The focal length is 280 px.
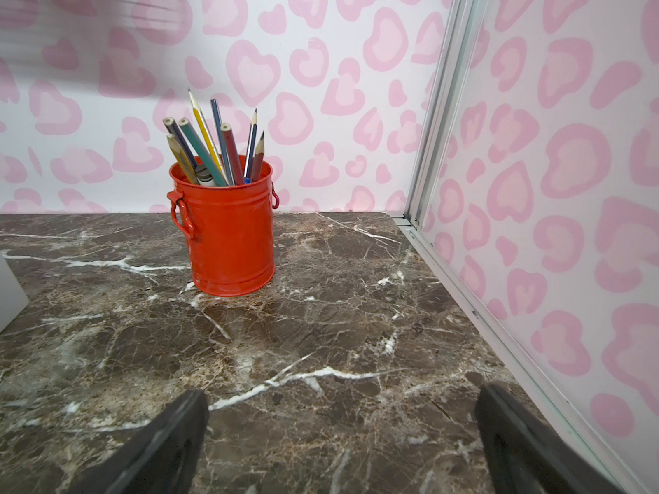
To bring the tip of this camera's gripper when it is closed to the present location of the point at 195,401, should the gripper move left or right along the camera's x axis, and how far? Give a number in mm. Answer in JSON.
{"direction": "left", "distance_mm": 46}

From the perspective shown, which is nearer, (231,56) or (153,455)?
(153,455)

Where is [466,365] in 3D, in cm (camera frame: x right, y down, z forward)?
(12.6, 10.2, 25.2)

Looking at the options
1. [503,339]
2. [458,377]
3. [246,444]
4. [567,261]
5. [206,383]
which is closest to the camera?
[246,444]

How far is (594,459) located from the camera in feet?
0.792

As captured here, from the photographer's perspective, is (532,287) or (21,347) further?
(532,287)

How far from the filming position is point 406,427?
20.4 centimetres

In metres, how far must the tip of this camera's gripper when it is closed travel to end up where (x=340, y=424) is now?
0.128

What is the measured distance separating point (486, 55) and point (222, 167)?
0.395 metres

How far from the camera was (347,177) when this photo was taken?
20.03 inches

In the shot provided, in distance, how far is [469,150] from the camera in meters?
0.431

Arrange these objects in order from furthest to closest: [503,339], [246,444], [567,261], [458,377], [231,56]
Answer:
1. [231,56]
2. [503,339]
3. [567,261]
4. [458,377]
5. [246,444]

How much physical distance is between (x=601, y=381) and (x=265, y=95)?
518 mm

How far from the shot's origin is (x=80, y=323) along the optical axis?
0.255 meters

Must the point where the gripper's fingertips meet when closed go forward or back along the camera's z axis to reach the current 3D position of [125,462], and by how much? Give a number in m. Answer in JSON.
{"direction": "back", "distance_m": 0.031}

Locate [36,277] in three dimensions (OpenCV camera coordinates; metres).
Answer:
(-0.308, 0.030, 0.298)

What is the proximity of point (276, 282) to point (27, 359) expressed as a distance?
0.208 m

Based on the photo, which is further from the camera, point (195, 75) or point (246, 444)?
point (195, 75)

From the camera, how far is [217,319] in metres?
0.273

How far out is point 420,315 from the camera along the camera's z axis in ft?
0.984

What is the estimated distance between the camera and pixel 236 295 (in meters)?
0.299

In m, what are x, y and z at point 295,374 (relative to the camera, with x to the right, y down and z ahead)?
(-0.028, 0.099, 0.231)

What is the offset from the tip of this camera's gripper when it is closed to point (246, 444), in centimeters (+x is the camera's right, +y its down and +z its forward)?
(-5.9, 7.3, 9.3)

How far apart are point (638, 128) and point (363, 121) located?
0.330 meters

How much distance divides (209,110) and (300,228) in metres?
0.211

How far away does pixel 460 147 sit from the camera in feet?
1.480

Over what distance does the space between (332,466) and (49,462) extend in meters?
0.173
